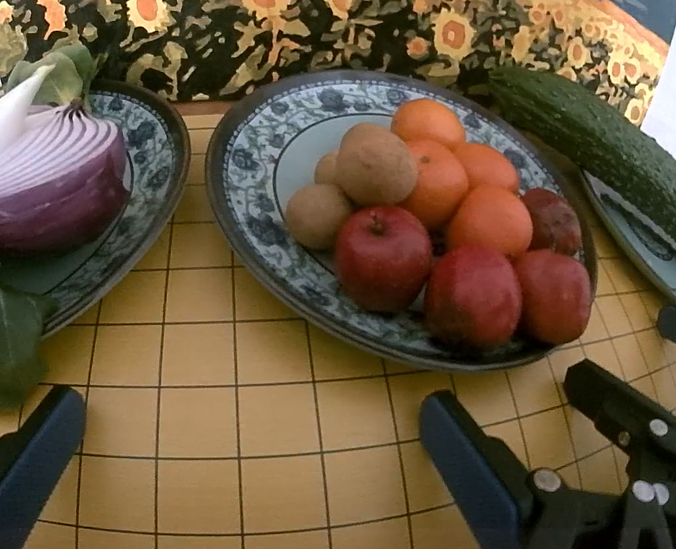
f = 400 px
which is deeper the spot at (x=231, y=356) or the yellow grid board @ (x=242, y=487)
spot at (x=231, y=356)
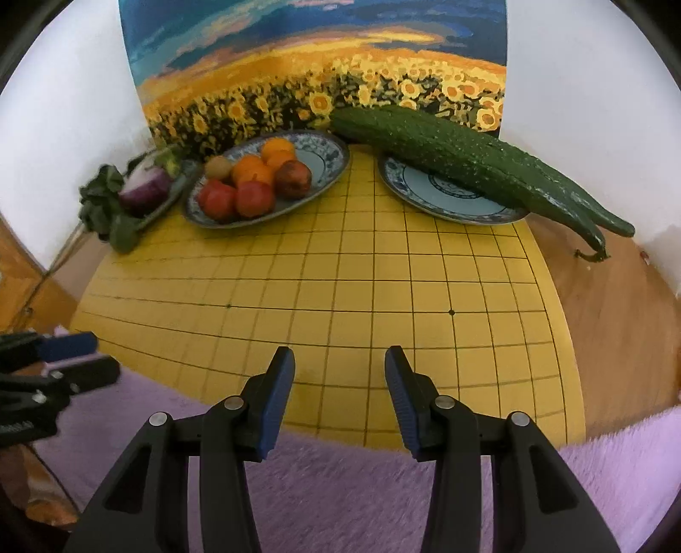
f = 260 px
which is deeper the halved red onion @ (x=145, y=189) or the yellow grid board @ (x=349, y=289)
halved red onion
